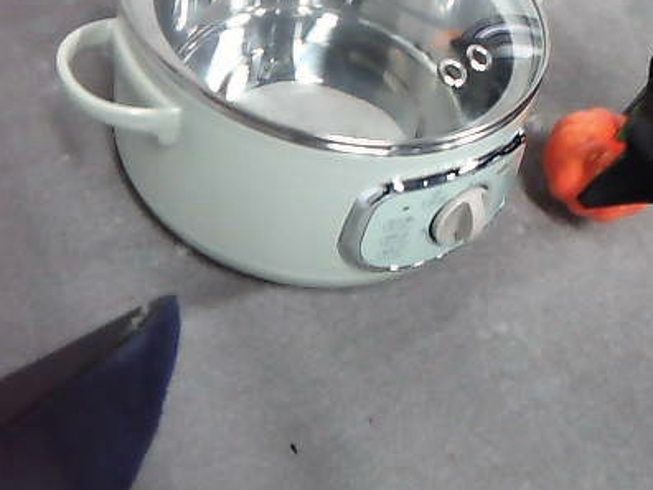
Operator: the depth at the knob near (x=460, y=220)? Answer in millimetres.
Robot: 403 mm.
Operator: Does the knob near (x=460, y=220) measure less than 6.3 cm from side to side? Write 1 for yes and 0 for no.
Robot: 1
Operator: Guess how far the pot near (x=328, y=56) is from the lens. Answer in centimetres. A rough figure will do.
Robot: 53 cm.
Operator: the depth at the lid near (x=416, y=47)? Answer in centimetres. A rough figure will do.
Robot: 51 cm.
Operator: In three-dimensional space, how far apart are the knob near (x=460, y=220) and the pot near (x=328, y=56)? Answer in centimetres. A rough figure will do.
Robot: 19 cm.
